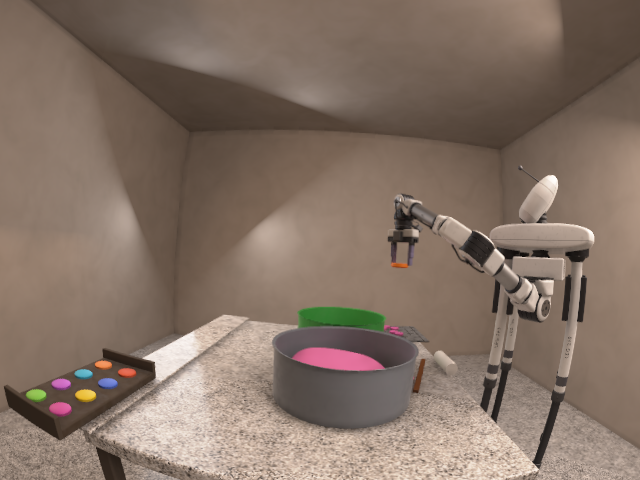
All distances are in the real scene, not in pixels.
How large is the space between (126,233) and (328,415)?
2925 millimetres

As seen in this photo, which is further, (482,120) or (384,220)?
(384,220)

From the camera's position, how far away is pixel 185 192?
4007 mm

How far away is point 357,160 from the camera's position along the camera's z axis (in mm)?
3902

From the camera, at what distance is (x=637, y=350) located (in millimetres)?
1302

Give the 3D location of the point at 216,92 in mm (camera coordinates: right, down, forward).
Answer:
(-1095, -1561, 2903)

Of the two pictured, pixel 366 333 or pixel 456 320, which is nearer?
pixel 366 333

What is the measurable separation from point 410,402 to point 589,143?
275.5 centimetres

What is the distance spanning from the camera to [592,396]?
5.454ft

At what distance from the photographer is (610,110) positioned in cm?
163.3

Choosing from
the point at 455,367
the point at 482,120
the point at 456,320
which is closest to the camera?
the point at 455,367

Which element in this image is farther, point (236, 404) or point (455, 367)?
point (455, 367)

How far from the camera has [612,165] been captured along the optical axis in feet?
5.607

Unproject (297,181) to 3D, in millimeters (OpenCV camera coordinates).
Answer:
(-289, -752, 3930)

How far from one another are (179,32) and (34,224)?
1.825 meters

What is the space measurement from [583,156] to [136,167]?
4.546m

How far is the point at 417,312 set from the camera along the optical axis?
12.402ft

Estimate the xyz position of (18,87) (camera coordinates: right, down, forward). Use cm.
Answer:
(-207.9, -105.2, 121.5)

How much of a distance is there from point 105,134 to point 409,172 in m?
3.543

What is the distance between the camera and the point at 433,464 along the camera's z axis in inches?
26.30

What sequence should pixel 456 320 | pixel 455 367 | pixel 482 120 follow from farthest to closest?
1. pixel 456 320
2. pixel 482 120
3. pixel 455 367

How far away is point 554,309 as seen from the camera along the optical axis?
2.481 metres

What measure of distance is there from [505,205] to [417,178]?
4.314 ft
